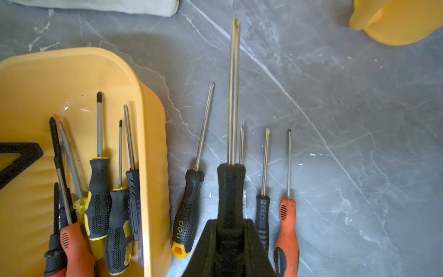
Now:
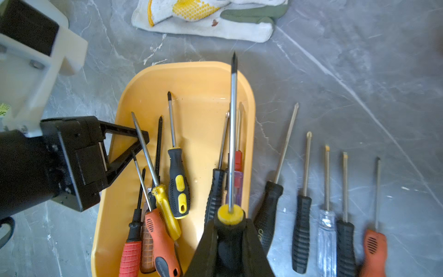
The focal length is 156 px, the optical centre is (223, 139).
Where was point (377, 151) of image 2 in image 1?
[288, 123]
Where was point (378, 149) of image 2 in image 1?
[289, 121]
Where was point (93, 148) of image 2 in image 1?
moved
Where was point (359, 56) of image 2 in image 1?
[268, 28]
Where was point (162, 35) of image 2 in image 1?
[47, 11]
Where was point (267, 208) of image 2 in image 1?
[187, 198]
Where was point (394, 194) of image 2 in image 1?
[304, 161]
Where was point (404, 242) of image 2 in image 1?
[313, 202]
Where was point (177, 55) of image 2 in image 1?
[72, 37]
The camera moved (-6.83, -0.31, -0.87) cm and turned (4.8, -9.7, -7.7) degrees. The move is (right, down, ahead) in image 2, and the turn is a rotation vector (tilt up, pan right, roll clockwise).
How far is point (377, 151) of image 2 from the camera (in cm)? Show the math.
In image 1: (288, 123)
Lens distortion: small
Without the rotation = (288, 123) rotated by (-4.8, 9.7, 7.7) degrees = (322, 147)
Disparity in x = 322 - 377 = -55 px
Pixels from centre = 322 - 223 = 99 px
Depth = (focal length * move right - pixels from centre * move ahead) / disparity = (156 * (-6.83) - 99 * (-0.87)) / (-55) = (-1065.48 - (-86.13)) / (-55) = -979.35 / (-55) = 17.8 cm
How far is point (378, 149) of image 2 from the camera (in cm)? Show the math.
In image 1: (289, 121)
Lens distortion: small
Without the rotation = (289, 121) rotated by (-4.8, 9.7, 7.7) degrees = (324, 145)
Disparity in x = 324 - 378 = -54 px
Pixels from centre = 324 - 223 = 101 px
Depth = (focal length * move right - pixels from centre * move ahead) / disparity = (156 * (-6.83) - 101 * (-0.87)) / (-54) = (-1065.48 - (-87.87)) / (-54) = -977.61 / (-54) = 18.1 cm
